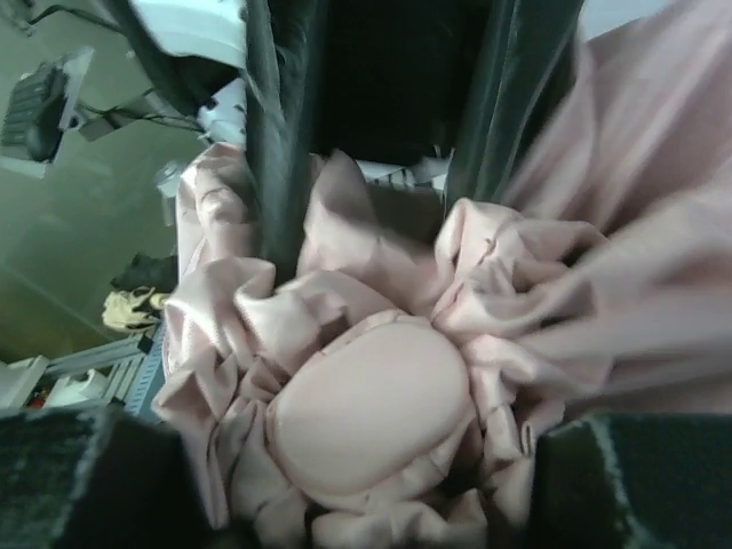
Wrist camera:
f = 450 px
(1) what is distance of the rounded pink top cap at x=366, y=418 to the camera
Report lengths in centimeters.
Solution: 7.8
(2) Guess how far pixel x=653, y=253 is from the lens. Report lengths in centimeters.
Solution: 9.1
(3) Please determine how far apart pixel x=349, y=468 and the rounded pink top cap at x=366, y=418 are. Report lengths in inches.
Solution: 0.3
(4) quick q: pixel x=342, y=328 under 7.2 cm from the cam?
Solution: no
